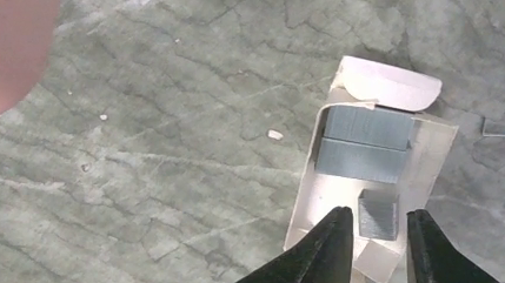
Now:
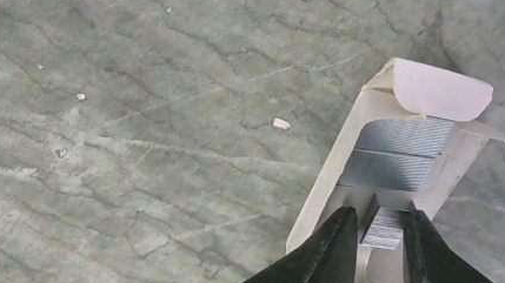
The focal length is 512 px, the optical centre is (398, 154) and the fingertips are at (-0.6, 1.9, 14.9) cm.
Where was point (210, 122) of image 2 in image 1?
[213, 136]
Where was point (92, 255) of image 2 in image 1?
[111, 260]
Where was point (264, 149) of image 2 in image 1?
[261, 158]
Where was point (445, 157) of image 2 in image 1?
[419, 155]
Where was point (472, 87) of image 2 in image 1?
[421, 81]
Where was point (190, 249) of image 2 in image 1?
[198, 252]
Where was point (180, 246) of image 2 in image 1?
[190, 249]
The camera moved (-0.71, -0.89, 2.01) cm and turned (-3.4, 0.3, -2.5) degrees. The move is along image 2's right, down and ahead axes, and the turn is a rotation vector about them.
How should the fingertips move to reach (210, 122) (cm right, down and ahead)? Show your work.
Match in image 1: (213, 136)
Lens distortion: small
Without the rotation = (213, 136) rotated by (3.4, -0.3, 2.5) degrees = (211, 97)
Disparity in y = 97 - 122 = -25 px
Pixels from centre = 97 - 154 = -57 px
Depth = (focal length × move down - pixels from centre × move ahead) / disparity = (512 × (-0.89) - (-57) × 2.01) / (-25) = (-455.68 - (-114.57)) / (-25) = -341.11 / (-25) = 13.6 cm
Right of the camera = (x - centre x) × depth / focal length = (210 - 398) × 13.6 / 512 = -5.0 cm
Down from the camera = (y - centre y) × depth / focal length = (122 - 154) × 13.6 / 512 = -0.8 cm
From the fingertips = (right, down, depth) - fingertips = (-5.0, -0.8, 13.6) - (-0.6, 1.9, 14.9) = (-4.4, -2.7, -1.3) cm
Between the fingers? no
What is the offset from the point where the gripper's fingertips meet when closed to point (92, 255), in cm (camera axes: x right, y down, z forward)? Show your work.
Match in image 1: (111, 260)
Lens distortion: small
Without the rotation = (111, 260) rotated by (3.4, -0.3, 2.5) degrees = (107, 216)
Disparity in y = 216 - 255 = -39 px
Pixels from centre = 216 - 154 = 62 px
Depth = (focal length × move down - pixels from centre × move ahead) / disparity = (512 × (-0.89) - 62 × 2.01) / (-39) = (-455.68 - 124.62) / (-39) = -580.3 / (-39) = 14.9 cm
Right of the camera = (x - centre x) × depth / focal length = (92 - 398) × 14.9 / 512 = -8.9 cm
Down from the camera = (y - centre y) × depth / focal length = (255 - 154) × 14.9 / 512 = 2.9 cm
From the fingertips = (right, down, depth) - fingertips = (-8.9, 2.9, 14.9) - (-0.6, 1.9, 14.9) = (-8.3, 1.0, 0.0) cm
Between the fingers? no
